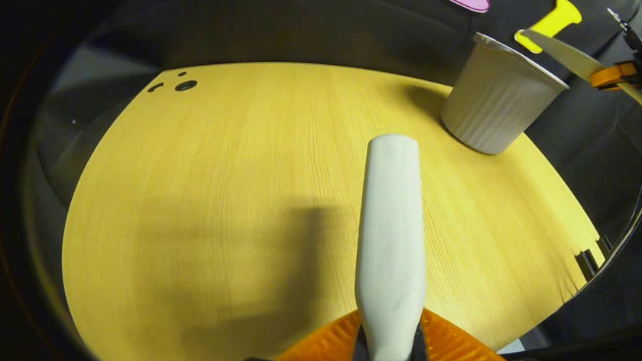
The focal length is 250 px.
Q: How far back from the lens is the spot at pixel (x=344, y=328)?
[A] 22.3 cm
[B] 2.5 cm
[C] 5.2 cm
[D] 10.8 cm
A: [D]
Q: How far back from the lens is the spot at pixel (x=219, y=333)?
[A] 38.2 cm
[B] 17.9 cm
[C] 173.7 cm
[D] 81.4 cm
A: [B]
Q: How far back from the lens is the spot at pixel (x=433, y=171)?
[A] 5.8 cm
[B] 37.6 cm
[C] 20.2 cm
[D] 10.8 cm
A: [B]
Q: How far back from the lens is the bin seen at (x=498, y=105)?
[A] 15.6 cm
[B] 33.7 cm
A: [B]
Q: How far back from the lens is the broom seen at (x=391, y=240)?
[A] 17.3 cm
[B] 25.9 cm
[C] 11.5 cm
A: [C]
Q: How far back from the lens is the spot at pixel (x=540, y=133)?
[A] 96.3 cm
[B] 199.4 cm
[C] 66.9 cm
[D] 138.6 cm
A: [C]
